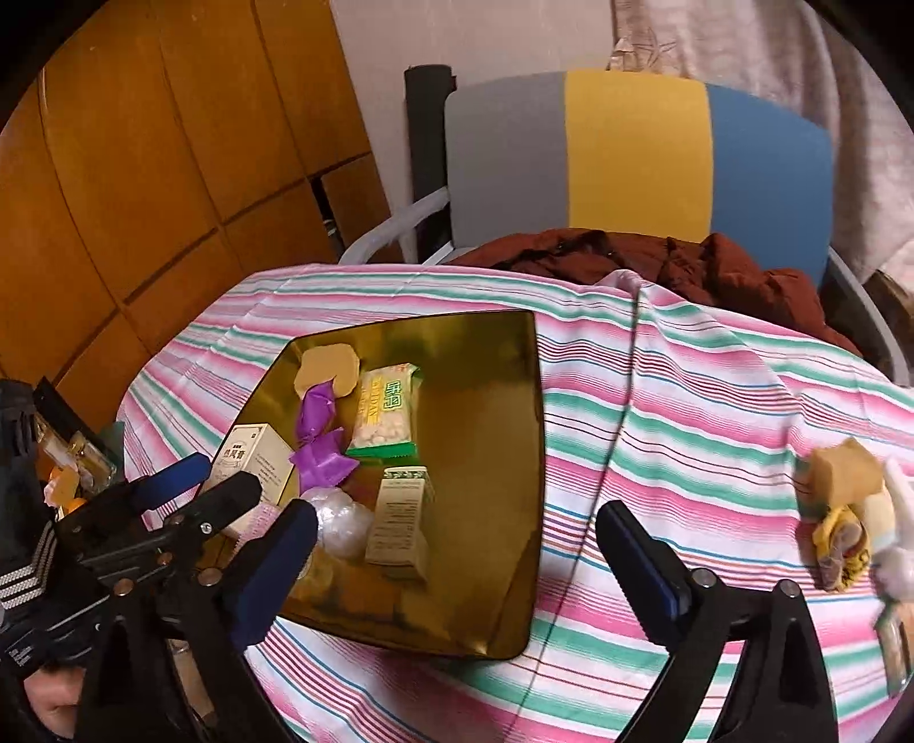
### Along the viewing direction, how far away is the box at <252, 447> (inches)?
10.0 in, roughly.

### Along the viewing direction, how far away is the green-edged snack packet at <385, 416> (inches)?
11.5 in, roughly.

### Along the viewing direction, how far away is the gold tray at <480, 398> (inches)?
12.4 in, roughly.

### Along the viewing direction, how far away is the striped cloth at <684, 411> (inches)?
10.2 in, roughly.

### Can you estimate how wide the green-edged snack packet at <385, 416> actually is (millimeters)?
Best guess: 51 mm.

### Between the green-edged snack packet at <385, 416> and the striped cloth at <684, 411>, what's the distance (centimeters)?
Looks like 25.9 cm.

